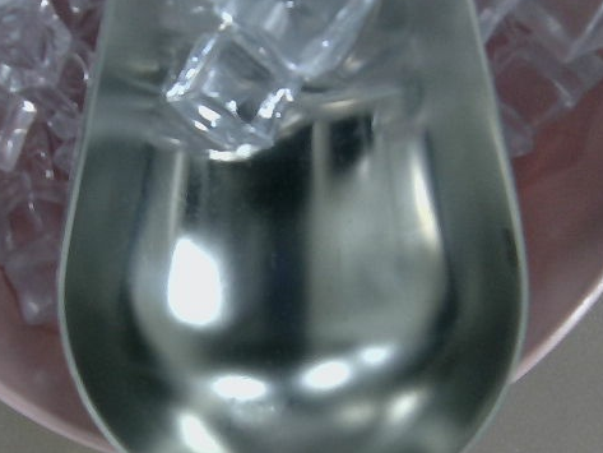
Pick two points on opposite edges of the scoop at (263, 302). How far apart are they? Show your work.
Actual size ~ 10.1 cm
Opposite edges: (61, 302), (523, 302)
Size in pixels = 523 - 61 = 462 px
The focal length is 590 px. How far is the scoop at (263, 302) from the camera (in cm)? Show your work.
Depth = focal length * actual size / size in pixels = 590 * 10.1 / 462 = 12.9 cm
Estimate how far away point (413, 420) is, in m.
0.130
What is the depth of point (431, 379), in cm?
13.3
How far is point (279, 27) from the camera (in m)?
0.137
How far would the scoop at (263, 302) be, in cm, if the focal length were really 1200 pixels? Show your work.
Depth = focal length * actual size / size in pixels = 1200 * 10.1 / 462 = 26.2 cm
